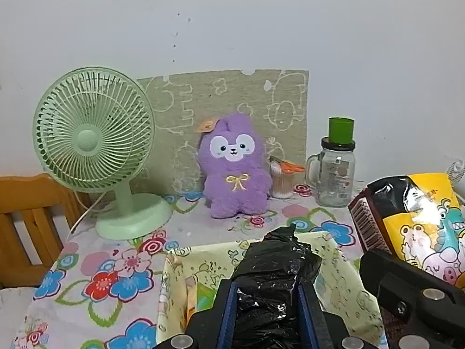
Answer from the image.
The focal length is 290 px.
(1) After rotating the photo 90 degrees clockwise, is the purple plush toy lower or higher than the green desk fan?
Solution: Lower.
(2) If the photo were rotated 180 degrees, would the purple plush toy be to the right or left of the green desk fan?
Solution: Left.
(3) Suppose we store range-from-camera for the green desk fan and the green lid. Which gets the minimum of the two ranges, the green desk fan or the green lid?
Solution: The green desk fan.
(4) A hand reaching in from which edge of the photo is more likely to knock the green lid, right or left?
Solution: Right.
